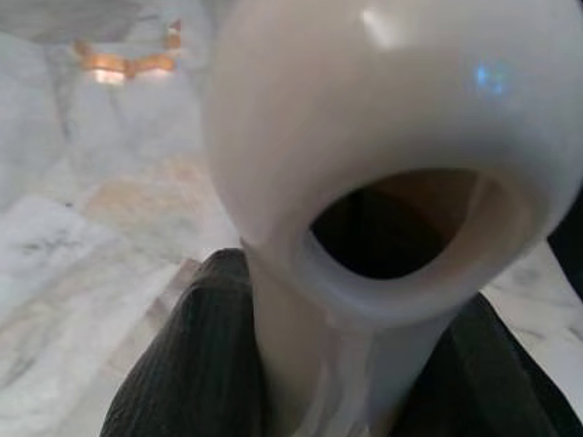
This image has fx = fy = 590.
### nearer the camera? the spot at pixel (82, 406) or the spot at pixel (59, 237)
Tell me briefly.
The closer one is the spot at pixel (82, 406).

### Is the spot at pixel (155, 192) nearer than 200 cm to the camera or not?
yep

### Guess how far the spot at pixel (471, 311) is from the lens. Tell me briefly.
That's 7.1 cm.

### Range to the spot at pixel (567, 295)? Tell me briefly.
About 118.2 cm from the camera.

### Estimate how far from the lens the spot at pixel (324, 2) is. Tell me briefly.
Roughly 5.6 cm.

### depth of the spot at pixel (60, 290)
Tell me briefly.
That's 89.3 cm.

